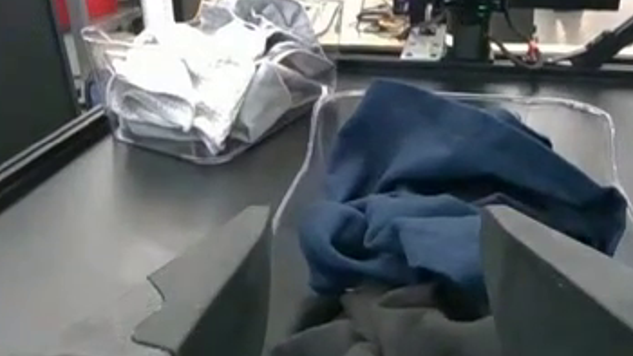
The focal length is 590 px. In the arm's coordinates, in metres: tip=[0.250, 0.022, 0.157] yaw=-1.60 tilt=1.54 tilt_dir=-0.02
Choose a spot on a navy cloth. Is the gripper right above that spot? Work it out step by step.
Navy cloth: pixel (434, 158)
Where the gripper would land: below the picture
Offset right in the picture ≈ 0.047 m
Offset up in the picture ≈ 0.193 m
Picture right, in the arm's axes = (cos(yaw), sin(yaw)) = (cos(-1.60), sin(-1.60)) = (-0.029, -1.000)
Picture up, in the arm's axes = (-sin(yaw), cos(yaw)) = (1.000, -0.029)
Move = offset right × picture right + offset up × picture up = 0.047 × (-0.029, -1.000) + 0.193 × (1.000, -0.029) = (0.192, -0.053) m
New position = tip + move = (0.250, 0.022) + (0.192, -0.053) = (0.442, -0.031) m
Distance to move = √(0.192² + (-0.053)²) = 0.199 m
Lined up (within 0.02 m)? 0.199 ≥ 0.02, so no
